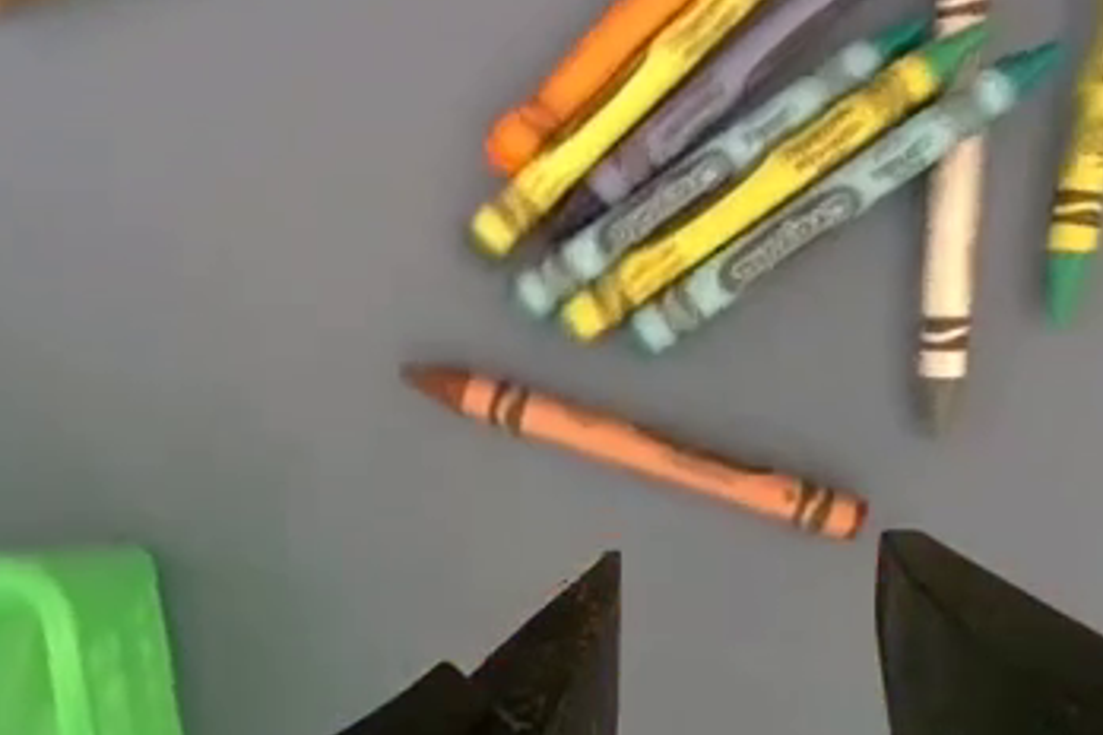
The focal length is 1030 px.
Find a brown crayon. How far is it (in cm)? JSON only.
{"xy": [806, 505], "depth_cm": 19.8}
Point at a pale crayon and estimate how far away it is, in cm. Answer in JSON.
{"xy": [908, 153], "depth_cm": 18.0}
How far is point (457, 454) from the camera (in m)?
0.199
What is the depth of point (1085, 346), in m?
0.200
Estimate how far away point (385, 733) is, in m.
0.062
